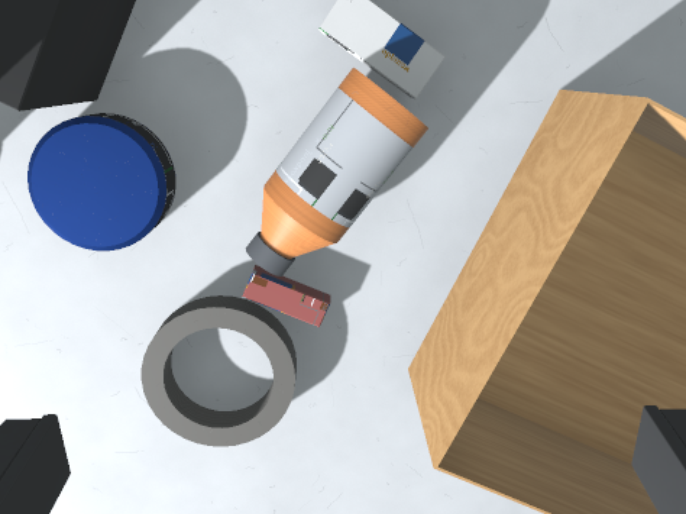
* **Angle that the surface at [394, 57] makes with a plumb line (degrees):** 90
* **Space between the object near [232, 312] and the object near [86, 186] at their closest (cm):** 5.7
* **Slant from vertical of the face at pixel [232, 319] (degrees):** 90
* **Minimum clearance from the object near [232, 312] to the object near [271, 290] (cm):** 0.8
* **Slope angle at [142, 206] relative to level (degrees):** 0
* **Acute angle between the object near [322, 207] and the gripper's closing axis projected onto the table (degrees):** 51
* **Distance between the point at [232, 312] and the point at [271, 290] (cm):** 3.0
